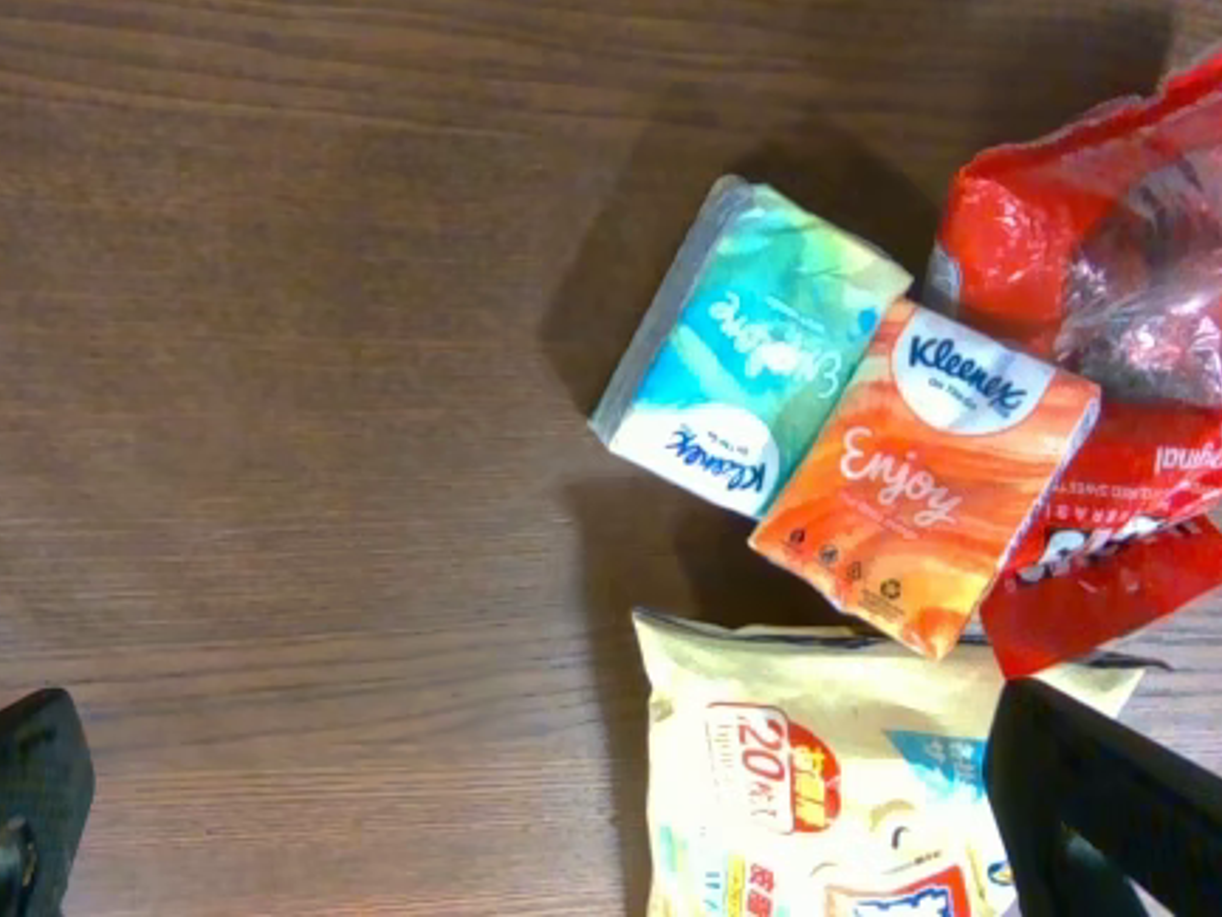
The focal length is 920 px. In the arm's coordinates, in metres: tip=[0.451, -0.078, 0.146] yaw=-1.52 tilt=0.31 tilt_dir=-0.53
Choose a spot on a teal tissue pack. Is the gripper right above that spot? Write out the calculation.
Teal tissue pack: at (777, 294)
Going straight down, the gripper lands at: (442, 421)
Gap right in the picture: about 0.081 m
Gap up in the picture: about 0.035 m
Picture right, in the arm's axes = (cos(yaw), sin(yaw)) = (cos(-1.52), sin(-1.52)) = (0.051, -0.999)
Picture up, in the arm's axes = (-sin(yaw), cos(yaw)) = (0.999, 0.051)
Move = gap right * picture right + gap up * picture up = 0.081 * (0.051, -0.999) + 0.035 * (0.999, 0.051) = (0.039, -0.079) m
Target = tip + move = (0.451, -0.078) + (0.039, -0.079) = (0.490, -0.157) m
Distance to move = sqrt(0.039^2 + (-0.079)^2) = 0.088 m
Lined up (within 0.02 m)? 0.088 >= 0.02, so no
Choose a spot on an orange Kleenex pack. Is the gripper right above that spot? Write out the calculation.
Orange Kleenex pack: at (896, 520)
Going straight down, the gripper lands at: (442, 421)
Gap right in the picture: about 0.105 m
Gap up in the picture: about -0.017 m
Picture right, in the arm's axes = (cos(yaw), sin(yaw)) = (cos(-1.52), sin(-1.52)) = (0.051, -0.999)
Picture up, in the arm's axes = (-sin(yaw), cos(yaw)) = (0.999, 0.051)
Move = gap right * picture right + gap up * picture up = 0.105 * (0.051, -0.999) + (-0.017) * (0.999, 0.051) = (-0.012, -0.106) m
Target = tip + move = (0.451, -0.078) + (-0.012, -0.106) = (0.439, -0.184) m
Distance to move = sqrt((-0.012)^2 + (-0.106)^2) = 0.107 m
Lined up (within 0.02 m)? 0.107 >= 0.02, so no
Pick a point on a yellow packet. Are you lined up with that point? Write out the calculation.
Yellow packet: at (819, 816)
Going straight down, the gripper lands at: (442, 421)
Gap right in the picture: about 0.093 m
Gap up in the picture: about -0.098 m
Picture right, in the arm's axes = (cos(yaw), sin(yaw)) = (cos(-1.52), sin(-1.52)) = (0.051, -0.999)
Picture up, in the arm's axes = (-sin(yaw), cos(yaw)) = (0.999, 0.051)
Move = gap right * picture right + gap up * picture up = 0.093 * (0.051, -0.999) + (-0.098) * (0.999, 0.051) = (-0.093, -0.098) m
Target = tip + move = (0.451, -0.078) + (-0.093, -0.098) = (0.358, -0.176) m
Distance to move = sqrt((-0.093)^2 + (-0.098)^2) = 0.135 m
Lined up (within 0.02 m)? 0.135 >= 0.02, so no
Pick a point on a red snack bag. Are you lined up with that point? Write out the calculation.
Red snack bag: at (1116, 241)
Going straight down, the gripper lands at: (442, 421)
Gap right in the picture: about 0.156 m
Gap up in the picture: about 0.049 m
Picture right, in the arm's axes = (cos(yaw), sin(yaw)) = (cos(-1.52), sin(-1.52)) = (0.051, -0.999)
Picture up, in the arm's axes = (-sin(yaw), cos(yaw)) = (0.999, 0.051)
Move = gap right * picture right + gap up * picture up = 0.156 * (0.051, -0.999) + 0.049 * (0.999, 0.051) = (0.057, -0.153) m
Target = tip + move = (0.451, -0.078) + (0.057, -0.153) = (0.508, -0.231) m
Distance to move = sqrt(0.057^2 + (-0.153)^2) = 0.163 m
Lined up (within 0.02 m)? 0.163 >= 0.02, so no
